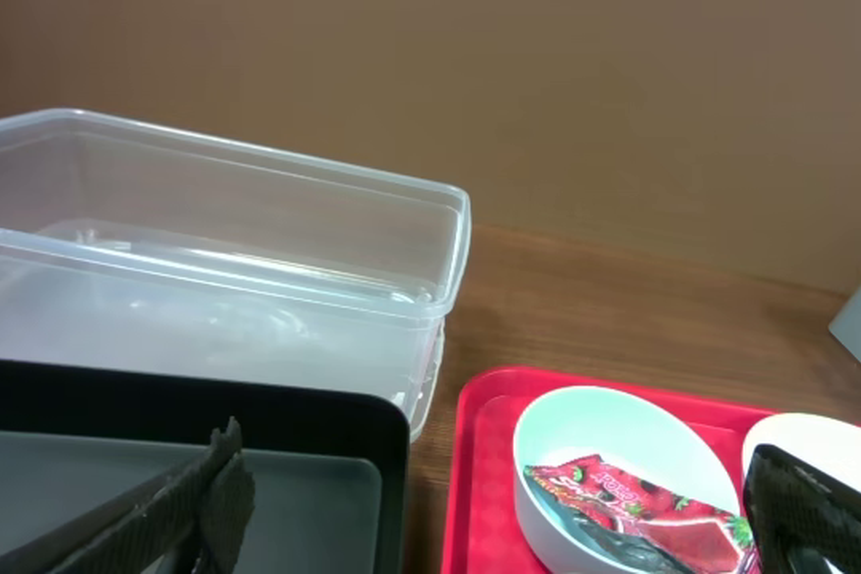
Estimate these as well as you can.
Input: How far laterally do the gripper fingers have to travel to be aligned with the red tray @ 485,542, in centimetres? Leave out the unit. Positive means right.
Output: -0.6
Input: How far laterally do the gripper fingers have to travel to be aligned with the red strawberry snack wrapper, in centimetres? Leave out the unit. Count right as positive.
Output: +8.2
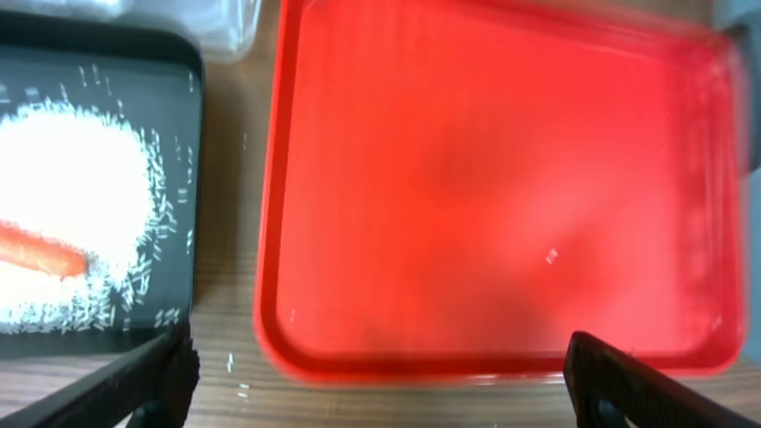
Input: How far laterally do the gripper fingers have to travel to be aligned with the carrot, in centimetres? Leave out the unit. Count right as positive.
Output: -19.1
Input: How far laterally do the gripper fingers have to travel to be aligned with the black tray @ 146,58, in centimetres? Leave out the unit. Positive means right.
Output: -14.9
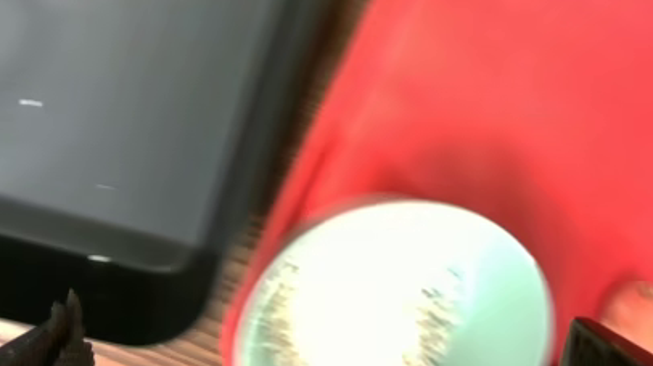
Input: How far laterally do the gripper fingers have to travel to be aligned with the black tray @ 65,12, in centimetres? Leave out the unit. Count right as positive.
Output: -9.5
